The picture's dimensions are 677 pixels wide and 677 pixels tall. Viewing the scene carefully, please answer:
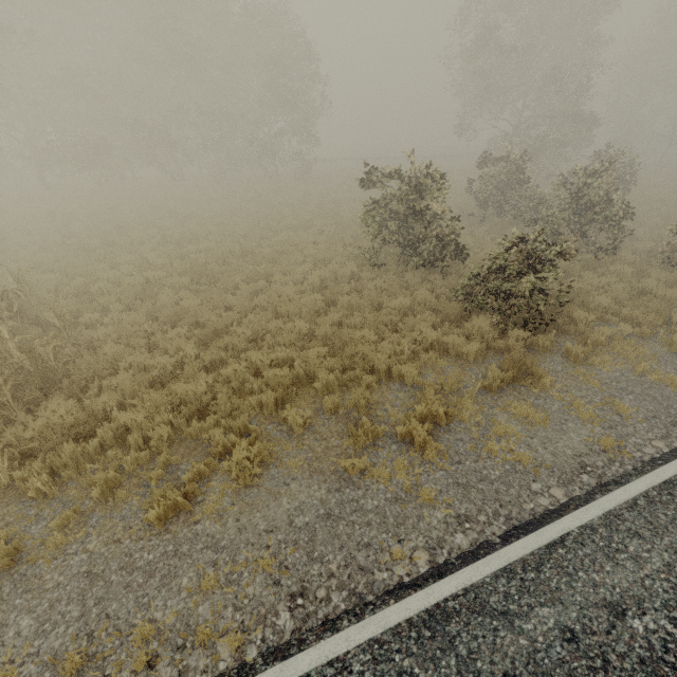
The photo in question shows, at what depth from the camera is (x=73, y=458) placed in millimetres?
5418

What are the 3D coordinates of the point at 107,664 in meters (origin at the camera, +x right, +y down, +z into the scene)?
(-2.35, 3.32, 3.44)

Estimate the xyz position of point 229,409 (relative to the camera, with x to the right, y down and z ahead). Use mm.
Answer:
(-2105, 1373, 6508)

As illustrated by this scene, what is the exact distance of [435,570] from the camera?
13.4 ft

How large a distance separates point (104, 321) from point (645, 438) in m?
12.1

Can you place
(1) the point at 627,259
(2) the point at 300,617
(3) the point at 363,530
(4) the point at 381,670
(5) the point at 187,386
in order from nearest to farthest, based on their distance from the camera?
(4) the point at 381,670 < (2) the point at 300,617 < (3) the point at 363,530 < (5) the point at 187,386 < (1) the point at 627,259

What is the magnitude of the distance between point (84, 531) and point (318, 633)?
337cm

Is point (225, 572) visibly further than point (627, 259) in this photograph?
No

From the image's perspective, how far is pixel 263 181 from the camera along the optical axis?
101 feet

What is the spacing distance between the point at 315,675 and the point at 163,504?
2715 millimetres

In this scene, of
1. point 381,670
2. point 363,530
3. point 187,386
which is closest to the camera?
point 381,670

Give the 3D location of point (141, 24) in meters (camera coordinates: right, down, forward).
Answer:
(-12.89, -20.49, 22.11)

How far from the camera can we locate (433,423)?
616 cm

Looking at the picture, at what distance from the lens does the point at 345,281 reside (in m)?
11.7

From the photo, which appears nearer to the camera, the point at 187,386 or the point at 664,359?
the point at 187,386

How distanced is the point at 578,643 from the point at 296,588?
2952 mm

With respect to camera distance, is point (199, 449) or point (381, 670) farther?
point (199, 449)

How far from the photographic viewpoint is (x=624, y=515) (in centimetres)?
452

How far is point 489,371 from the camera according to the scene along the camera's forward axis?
22.2 feet

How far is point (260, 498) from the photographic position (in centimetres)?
495

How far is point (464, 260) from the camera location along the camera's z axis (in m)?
11.6

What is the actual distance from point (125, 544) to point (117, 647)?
1.14m

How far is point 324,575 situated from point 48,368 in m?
6.99
